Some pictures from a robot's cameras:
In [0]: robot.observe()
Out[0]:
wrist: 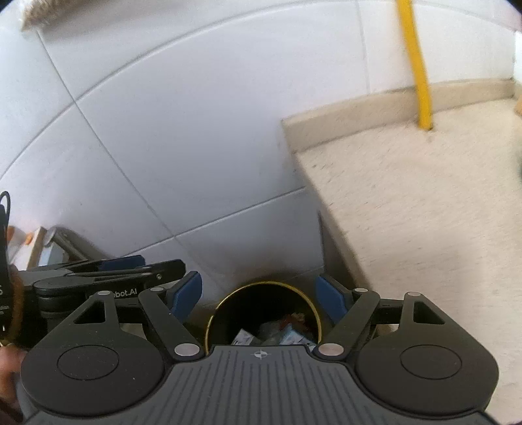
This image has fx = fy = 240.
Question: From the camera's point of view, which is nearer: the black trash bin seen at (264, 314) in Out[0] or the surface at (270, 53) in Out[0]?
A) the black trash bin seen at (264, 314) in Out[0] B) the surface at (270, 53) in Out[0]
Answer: B

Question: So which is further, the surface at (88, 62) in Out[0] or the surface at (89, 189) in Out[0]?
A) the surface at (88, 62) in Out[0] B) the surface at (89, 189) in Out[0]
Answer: B

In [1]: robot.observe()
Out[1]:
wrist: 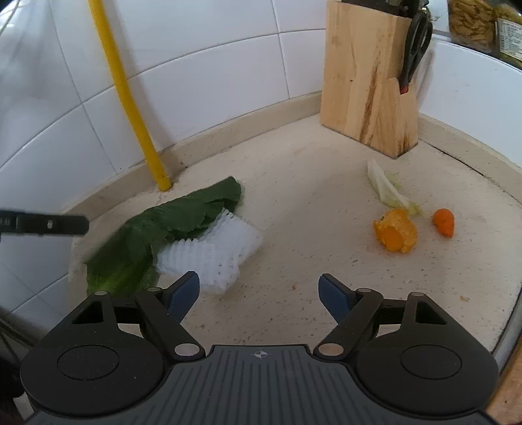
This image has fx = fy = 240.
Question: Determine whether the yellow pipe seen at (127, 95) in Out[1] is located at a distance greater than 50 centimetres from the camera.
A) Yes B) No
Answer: B

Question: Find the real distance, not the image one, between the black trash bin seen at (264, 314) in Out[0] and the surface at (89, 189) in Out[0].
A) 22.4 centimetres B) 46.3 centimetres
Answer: B

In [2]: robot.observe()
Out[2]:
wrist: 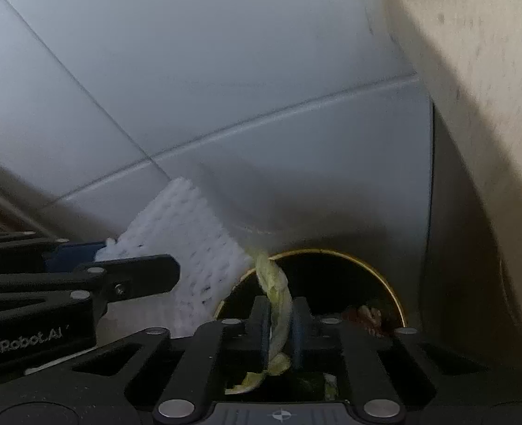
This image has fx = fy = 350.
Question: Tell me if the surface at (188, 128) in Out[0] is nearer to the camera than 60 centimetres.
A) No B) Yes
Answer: B

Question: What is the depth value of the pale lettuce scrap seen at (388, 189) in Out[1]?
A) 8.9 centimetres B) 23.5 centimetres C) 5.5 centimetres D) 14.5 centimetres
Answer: B

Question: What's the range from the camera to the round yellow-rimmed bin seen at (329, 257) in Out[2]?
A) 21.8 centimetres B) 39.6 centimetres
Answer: B

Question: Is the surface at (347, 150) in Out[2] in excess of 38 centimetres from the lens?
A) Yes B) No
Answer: B

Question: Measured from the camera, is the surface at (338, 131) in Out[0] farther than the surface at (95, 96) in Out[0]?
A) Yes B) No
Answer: A

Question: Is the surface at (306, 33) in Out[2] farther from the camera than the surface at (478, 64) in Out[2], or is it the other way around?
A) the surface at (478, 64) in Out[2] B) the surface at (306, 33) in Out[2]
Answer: B

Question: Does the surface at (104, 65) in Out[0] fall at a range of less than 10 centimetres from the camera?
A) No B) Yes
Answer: A

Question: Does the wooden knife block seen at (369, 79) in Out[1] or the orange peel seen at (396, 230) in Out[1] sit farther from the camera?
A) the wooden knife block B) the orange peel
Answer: A

